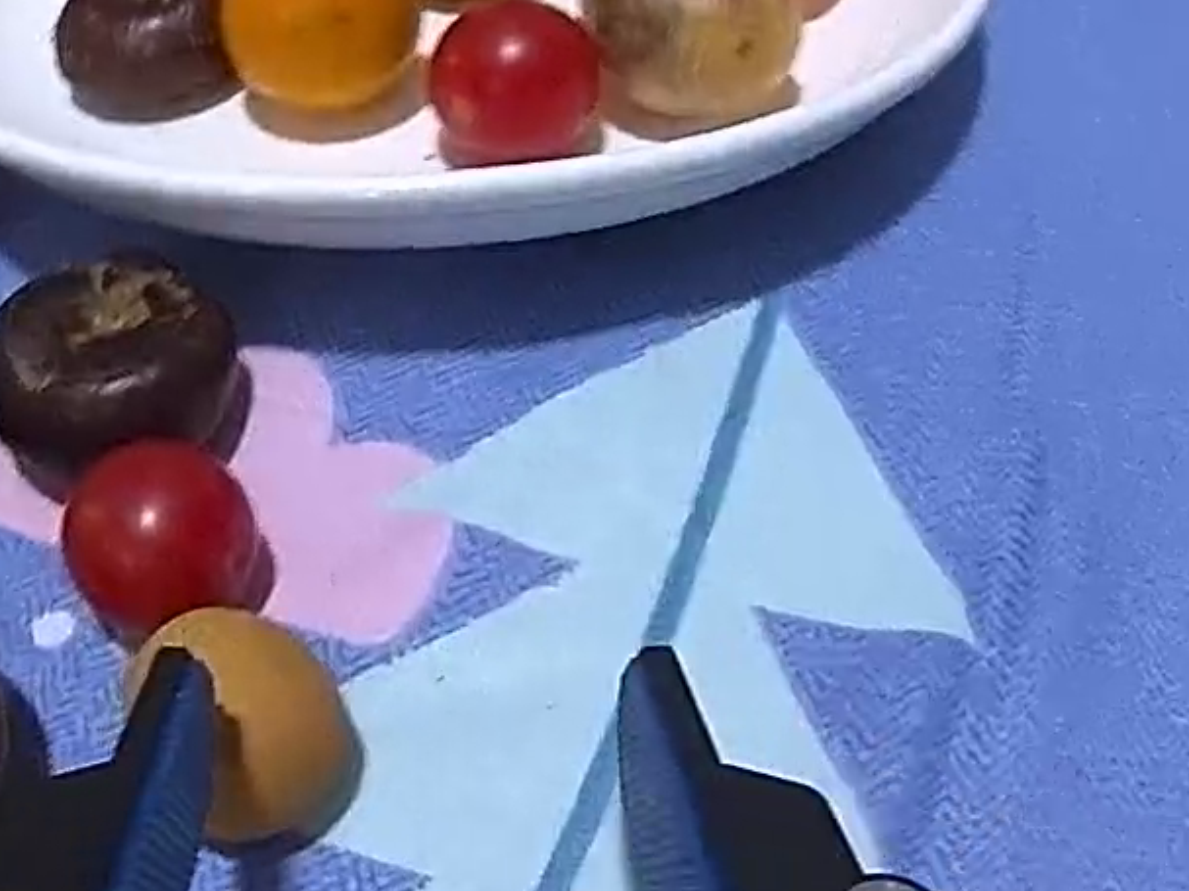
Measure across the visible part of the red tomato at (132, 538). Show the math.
Physical span ≈ 2.6 cm
Edges: (66, 558), (250, 505)
Span in the image = √((250 − 66)² + (558 − 505)²) = 191 px
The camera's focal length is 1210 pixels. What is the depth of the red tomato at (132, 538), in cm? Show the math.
Distance from the camera = focal length × physical span ÷ span in the image = 1210 × 2.6 ÷ 191 = 16.5 cm
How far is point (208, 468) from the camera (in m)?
0.161
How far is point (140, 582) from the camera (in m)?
0.154
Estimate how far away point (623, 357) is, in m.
0.196
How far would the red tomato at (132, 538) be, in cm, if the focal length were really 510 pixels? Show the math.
Distance from the camera = focal length × physical span ÷ span in the image = 510 × 2.6 ÷ 191 = 6.9 cm
